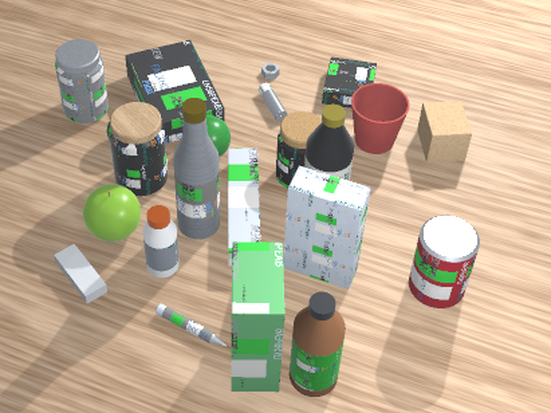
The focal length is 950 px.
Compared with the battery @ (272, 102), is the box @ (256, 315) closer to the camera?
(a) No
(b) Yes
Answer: (b) Yes
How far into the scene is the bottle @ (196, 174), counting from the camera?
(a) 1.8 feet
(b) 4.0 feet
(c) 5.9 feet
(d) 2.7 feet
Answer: (b) 4.0 feet
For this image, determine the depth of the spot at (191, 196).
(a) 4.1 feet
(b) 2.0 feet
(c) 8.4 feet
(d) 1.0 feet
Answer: (a) 4.1 feet
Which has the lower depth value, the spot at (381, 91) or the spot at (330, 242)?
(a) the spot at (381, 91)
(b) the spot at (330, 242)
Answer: (b) the spot at (330, 242)
